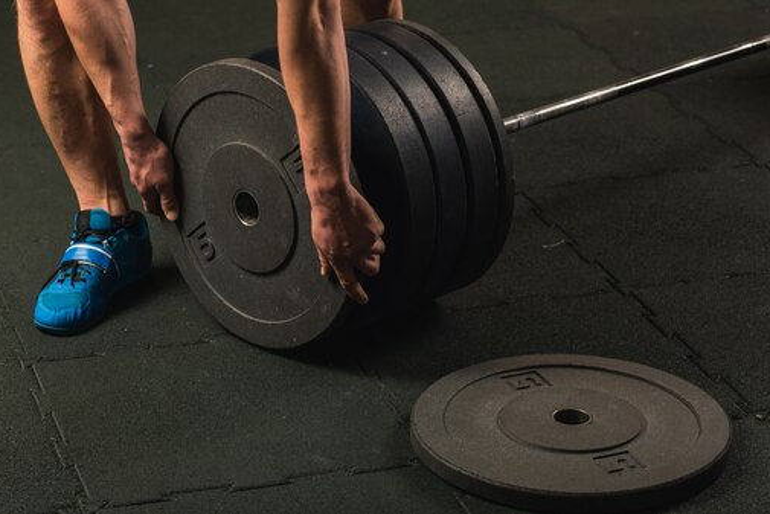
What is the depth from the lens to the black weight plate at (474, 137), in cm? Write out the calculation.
Opposite edges: (408, 21), (476, 278)
Real span parallel to the image plane ≈ 38.1 cm
Span in pixels = √((476 − 408)² + (278 − 21)²) = 266 px
Focal length ≈ 1510 px
Distance = focal length × real span / span in pixels = 1510 × 38.1 / 266 = 216.3 cm
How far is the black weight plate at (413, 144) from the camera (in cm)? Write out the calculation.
Opposite edges: (410, 23), (421, 297)
Real span parallel to the image plane ≈ 38.2 cm
Span in pixels = √((421 − 410)² + (297 − 23)²) = 274 px
Distance = focal length × real span / span in pixels = 1510 × 38.2 / 274 = 210.5 cm
